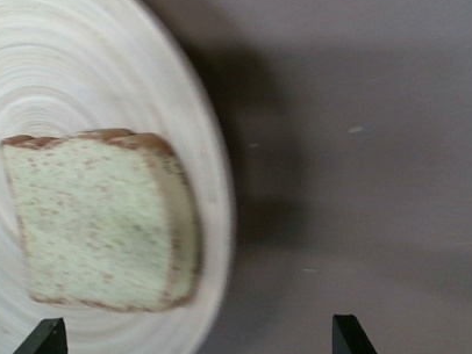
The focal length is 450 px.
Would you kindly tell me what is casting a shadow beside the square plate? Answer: The plate is actually round, and its own edge appears to cast the shadow beside it.
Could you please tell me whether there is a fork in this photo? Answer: No, there isn't.
how far do the fingers have to go forward to get to the toast near (99,223)
Use a full sentence. Answer: Along the gripper's pointing direction, the toast near (99,223) lies ahead of the fingertips by 10.7 centimetres.
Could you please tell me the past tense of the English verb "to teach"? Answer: Taught
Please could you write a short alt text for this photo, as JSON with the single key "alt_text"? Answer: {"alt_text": "A slice of bread with a brown crust on a pale plate, seen from above"}
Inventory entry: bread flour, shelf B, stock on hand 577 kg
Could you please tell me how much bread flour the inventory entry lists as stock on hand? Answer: The entry lists 577 kg of bread flour on hand.
Is the closest approach of the TCP's axis to the toast near (99,223) within 3 centimetres? Yes or no? Answer: no
